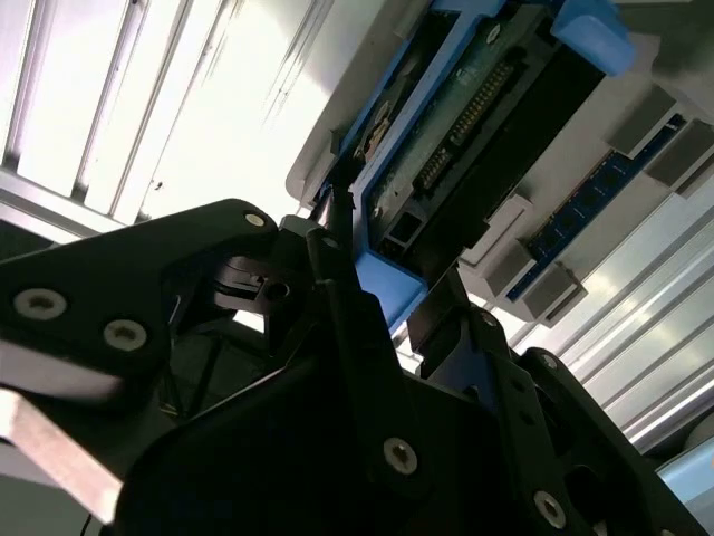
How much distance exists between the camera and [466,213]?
11.2 centimetres

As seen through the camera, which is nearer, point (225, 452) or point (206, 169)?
point (225, 452)

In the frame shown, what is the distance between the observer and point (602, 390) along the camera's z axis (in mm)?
376

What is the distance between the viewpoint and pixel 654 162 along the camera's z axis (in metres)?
0.263

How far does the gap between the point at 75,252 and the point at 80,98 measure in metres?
0.224

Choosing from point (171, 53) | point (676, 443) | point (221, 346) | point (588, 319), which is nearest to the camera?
point (171, 53)

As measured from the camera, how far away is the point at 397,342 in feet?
1.094

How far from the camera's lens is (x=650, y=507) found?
0.081m

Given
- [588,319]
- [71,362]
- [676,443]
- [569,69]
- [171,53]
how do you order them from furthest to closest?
[676,443], [588,319], [171,53], [569,69], [71,362]

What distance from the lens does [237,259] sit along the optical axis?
0.327 ft

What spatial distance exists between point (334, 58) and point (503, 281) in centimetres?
16.9

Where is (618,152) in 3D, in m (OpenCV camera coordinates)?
(0.150, -0.065, 0.250)

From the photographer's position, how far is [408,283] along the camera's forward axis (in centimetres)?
11.9

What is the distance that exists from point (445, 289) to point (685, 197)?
207 mm

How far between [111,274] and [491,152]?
3.28 inches

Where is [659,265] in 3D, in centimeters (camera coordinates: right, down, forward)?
(21.8, -0.1, 31.3)

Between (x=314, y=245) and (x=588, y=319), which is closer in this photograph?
(x=314, y=245)

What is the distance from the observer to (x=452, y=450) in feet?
0.255

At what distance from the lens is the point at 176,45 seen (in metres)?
0.234

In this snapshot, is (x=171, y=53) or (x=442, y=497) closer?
(x=442, y=497)

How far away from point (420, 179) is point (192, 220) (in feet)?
0.192

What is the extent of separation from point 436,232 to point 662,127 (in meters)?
0.196

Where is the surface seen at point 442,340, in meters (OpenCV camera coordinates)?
(0.025, 0.021, 0.126)
